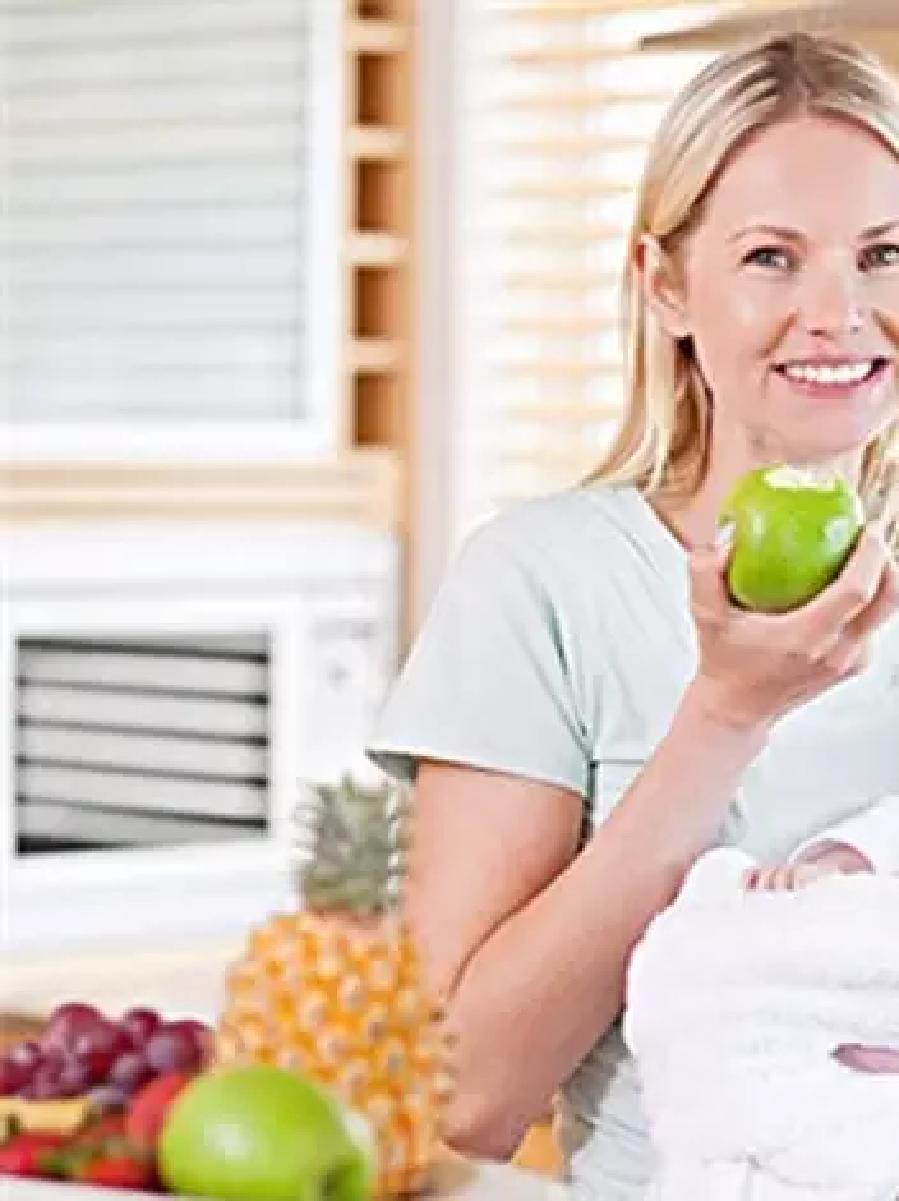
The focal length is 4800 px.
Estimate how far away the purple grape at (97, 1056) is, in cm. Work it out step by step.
Edges: (78, 1064), (125, 1033)
Physical size ≈ 2.3 cm
Size in the image = √((125 − 78)² + (1064 − 1033)²) = 56 px
Depth = focal length × physical size ÷ size in the image = 4800 × 2.3 ÷ 56 = 197.1 cm
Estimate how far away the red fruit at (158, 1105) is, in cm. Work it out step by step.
Edges: (177, 1072), (137, 1147)
Physical size ≈ 3.4 cm
Size in the image = √((177 − 137)² + (1147 − 1072)²) = 85 px
Depth = focal length × physical size ÷ size in the image = 4800 × 3.4 ÷ 85 = 192.0 cm
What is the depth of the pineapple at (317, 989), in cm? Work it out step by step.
Edges: (385, 781), (382, 1200)
Physical size ≈ 16.9 cm
Size in the image = √((385 − 382)² + (1200 − 781)²) = 419 px
Depth = focal length × physical size ÷ size in the image = 4800 × 16.9 ÷ 419 = 193.6 cm
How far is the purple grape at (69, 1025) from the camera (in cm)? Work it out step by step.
Edges: (44, 1046), (99, 1010)
Physical size ≈ 2.7 cm
Size in the image = √((99 − 44)² + (1046 − 1010)²) = 66 px
Depth = focal length × physical size ÷ size in the image = 4800 × 2.7 ÷ 66 = 196.4 cm
